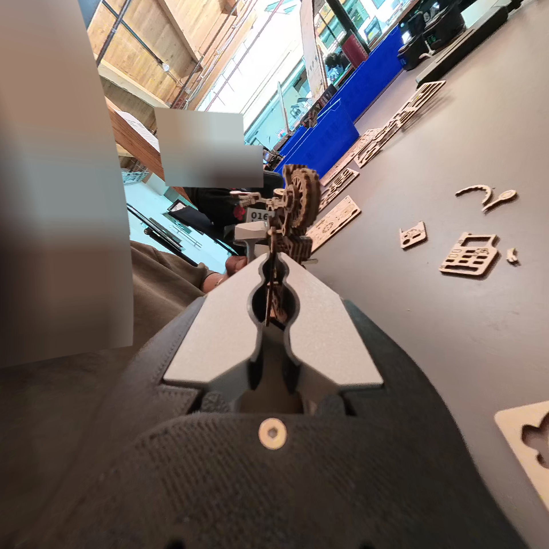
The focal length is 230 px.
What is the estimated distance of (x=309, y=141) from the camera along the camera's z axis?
1.979ft

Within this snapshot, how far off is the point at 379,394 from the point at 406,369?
0.043 feet

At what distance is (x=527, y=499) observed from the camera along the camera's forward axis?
86mm

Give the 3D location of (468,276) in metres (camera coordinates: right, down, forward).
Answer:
(0.131, 0.001, 0.156)

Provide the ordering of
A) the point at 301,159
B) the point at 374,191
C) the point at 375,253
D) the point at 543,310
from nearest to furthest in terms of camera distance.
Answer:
the point at 543,310
the point at 375,253
the point at 374,191
the point at 301,159

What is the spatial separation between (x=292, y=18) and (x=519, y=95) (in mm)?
6605

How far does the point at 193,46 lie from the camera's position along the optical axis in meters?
4.176

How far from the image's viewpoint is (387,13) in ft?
11.855

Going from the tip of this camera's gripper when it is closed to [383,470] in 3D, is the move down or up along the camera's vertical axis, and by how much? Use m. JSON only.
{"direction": "down", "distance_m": 0.052}

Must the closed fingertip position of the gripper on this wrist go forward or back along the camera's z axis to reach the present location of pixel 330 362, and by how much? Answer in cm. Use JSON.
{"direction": "back", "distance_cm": 8.3}

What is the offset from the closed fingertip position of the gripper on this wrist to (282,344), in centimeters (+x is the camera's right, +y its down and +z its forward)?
(0.9, 9.7, 11.9)

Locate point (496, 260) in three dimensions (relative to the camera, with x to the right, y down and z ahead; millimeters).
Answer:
(142, -9, 148)

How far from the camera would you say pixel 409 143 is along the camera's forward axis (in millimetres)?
358

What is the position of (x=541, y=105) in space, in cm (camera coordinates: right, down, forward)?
(23.4, -14.8, 20.1)

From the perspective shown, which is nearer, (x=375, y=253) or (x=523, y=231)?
(x=523, y=231)

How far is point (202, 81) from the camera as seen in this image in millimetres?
4837

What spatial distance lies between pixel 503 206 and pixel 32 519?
1.109ft

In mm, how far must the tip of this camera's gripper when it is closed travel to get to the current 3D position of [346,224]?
230

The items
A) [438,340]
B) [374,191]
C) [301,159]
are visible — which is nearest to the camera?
[438,340]

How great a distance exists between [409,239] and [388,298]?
0.066m

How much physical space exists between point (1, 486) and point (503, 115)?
1.536ft

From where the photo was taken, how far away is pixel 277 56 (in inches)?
196.05

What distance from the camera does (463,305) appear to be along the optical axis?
14.6cm

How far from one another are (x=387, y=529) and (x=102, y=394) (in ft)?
0.660

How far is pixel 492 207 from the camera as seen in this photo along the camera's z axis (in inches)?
6.87

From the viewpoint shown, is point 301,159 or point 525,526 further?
point 301,159
